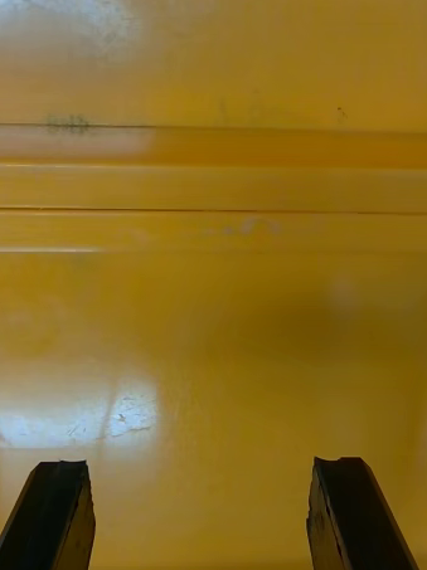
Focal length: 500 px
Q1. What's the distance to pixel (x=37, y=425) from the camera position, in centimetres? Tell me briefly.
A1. About 27.1 cm.

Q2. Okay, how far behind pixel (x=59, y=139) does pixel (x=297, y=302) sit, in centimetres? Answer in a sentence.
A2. Depth difference is 5.9 cm.

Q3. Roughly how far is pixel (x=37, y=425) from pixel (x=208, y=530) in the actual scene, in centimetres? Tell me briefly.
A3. roughly 12.3 cm

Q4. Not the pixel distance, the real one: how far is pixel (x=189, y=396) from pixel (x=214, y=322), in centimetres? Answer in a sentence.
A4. It's about 4.6 cm.

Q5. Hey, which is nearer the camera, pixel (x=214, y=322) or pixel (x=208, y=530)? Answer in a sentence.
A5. Pixel (x=214, y=322) is in front.

